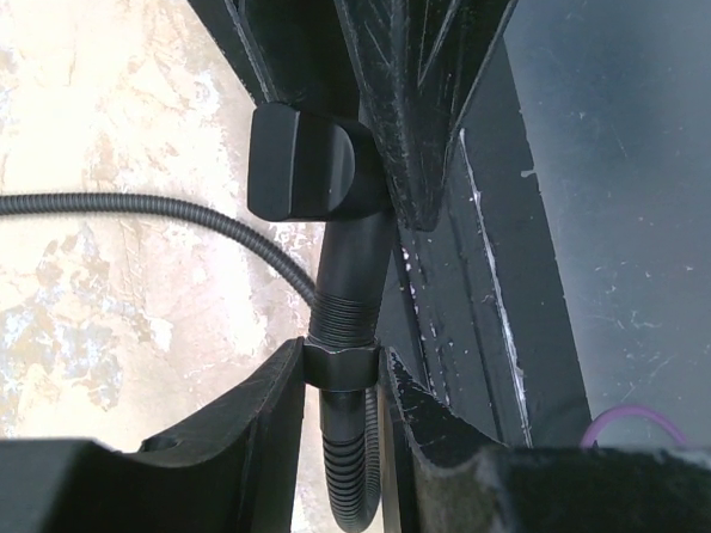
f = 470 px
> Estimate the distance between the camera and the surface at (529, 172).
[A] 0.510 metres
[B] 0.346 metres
[B] 0.346 metres
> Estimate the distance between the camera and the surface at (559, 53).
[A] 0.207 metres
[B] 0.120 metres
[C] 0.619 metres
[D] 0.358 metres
[D] 0.358 metres
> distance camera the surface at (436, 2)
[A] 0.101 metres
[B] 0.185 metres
[A] 0.101 metres
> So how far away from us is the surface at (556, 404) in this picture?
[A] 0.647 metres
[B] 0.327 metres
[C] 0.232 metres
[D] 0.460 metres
[B] 0.327 metres
